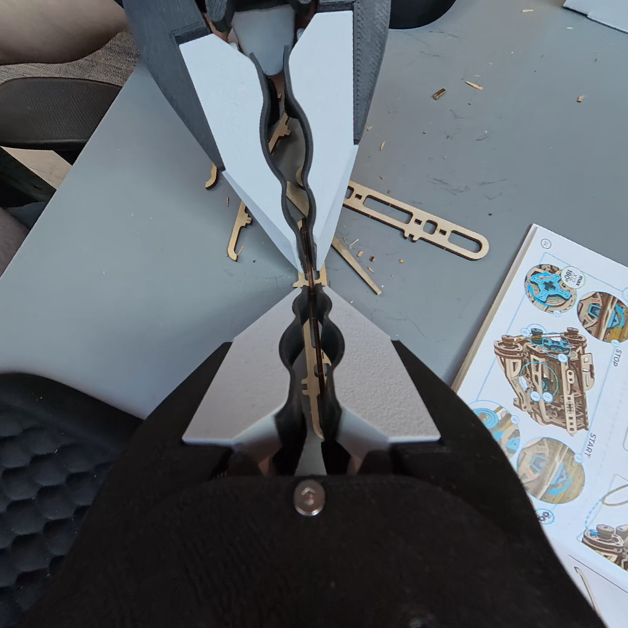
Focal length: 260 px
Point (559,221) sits 16.4 cm from the camera.
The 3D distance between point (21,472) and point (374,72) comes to 24.3 cm.
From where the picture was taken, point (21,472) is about 13.0 cm away.
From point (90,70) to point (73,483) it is 177.5 cm.
